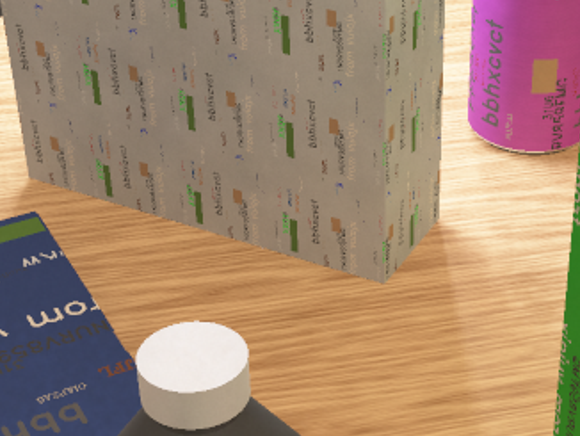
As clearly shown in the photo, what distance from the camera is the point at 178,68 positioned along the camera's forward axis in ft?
2.328

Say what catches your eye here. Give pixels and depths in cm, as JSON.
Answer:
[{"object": "can", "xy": [536, 11], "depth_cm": 75.2}]

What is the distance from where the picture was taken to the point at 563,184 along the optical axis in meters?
0.779

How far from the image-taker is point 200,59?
0.700 meters

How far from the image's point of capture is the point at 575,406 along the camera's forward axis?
1.724ft

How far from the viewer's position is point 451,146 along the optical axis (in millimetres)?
811
